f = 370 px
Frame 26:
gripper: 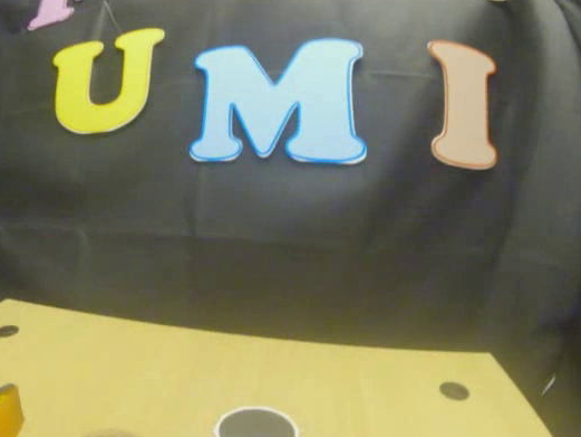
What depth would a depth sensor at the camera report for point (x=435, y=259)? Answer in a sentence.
The image puts point (x=435, y=259) at a depth of 70.5 cm.
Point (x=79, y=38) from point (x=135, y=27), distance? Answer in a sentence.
The distance separating point (x=79, y=38) and point (x=135, y=27) is roughly 17.7 cm.
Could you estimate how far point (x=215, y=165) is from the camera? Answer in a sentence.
Point (x=215, y=165) sits 73.4 cm from the camera.
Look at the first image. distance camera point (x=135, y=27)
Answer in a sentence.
From where the picture was taken, point (x=135, y=27) is about 75.1 cm away.
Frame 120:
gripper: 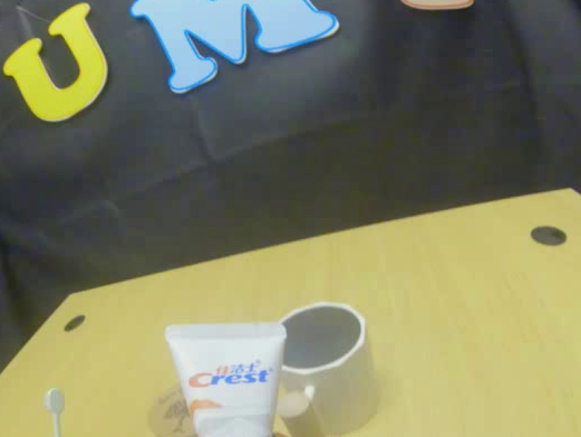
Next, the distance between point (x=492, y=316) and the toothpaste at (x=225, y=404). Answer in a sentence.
The segment joining point (x=492, y=316) and the toothpaste at (x=225, y=404) has a length of 32.5 cm.
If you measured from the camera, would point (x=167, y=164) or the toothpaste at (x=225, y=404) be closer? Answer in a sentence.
Comparing point (x=167, y=164) with the toothpaste at (x=225, y=404), the nearer to the camera is the toothpaste at (x=225, y=404).
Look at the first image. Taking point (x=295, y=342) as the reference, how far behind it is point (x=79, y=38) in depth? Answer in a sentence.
The distance from the camera to point (x=79, y=38) exceeds that to point (x=295, y=342) by 13.4 cm.
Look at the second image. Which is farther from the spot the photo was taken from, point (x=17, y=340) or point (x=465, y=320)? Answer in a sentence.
When point (x=17, y=340) and point (x=465, y=320) are compared by camera distance, the farther is point (x=17, y=340).
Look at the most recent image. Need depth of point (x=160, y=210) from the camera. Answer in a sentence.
The distance from the camera to point (x=160, y=210) comes out to 76.3 cm.
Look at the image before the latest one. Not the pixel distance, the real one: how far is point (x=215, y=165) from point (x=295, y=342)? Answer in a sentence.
Measured point to point, point (x=215, y=165) and point (x=295, y=342) are 43.3 cm apart.
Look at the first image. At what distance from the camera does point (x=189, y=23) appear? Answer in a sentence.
The distance from the camera to point (x=189, y=23) is 74.2 cm.
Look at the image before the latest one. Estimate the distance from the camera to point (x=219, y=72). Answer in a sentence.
The estimated depth of point (x=219, y=72) from the camera is 73.3 cm.
